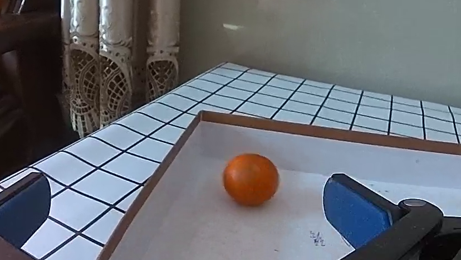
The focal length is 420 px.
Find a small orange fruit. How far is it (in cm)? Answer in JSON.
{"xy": [249, 175], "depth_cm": 29.3}
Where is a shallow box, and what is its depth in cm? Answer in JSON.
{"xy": [184, 238], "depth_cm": 26.9}
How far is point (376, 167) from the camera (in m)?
0.34
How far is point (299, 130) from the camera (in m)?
0.35
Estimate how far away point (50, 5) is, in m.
0.73
